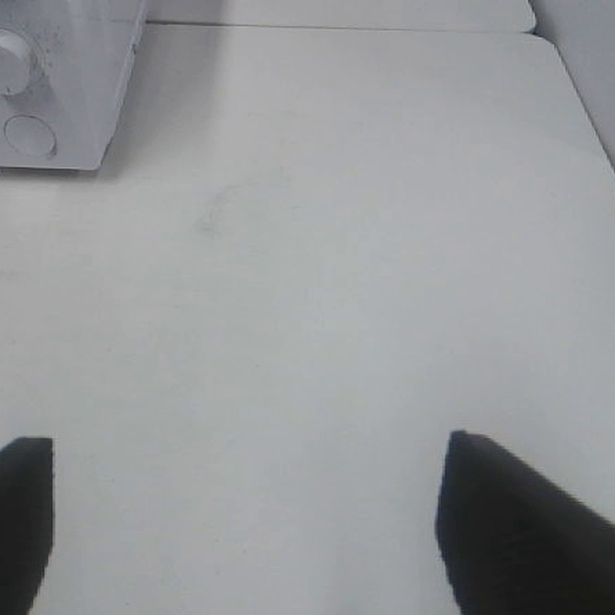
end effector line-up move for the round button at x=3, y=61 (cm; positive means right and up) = -14.4, +6.0
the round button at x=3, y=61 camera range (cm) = 43.1
